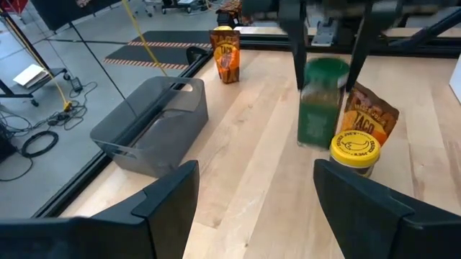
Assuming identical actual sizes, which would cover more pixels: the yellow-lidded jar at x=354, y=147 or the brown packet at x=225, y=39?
The yellow-lidded jar.
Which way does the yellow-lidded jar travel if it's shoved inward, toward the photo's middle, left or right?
Left.
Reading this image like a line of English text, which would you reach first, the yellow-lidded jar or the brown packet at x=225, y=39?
The brown packet.
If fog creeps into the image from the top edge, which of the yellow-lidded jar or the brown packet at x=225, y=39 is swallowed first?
The brown packet.
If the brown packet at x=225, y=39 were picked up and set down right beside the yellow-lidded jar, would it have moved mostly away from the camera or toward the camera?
Toward the camera.
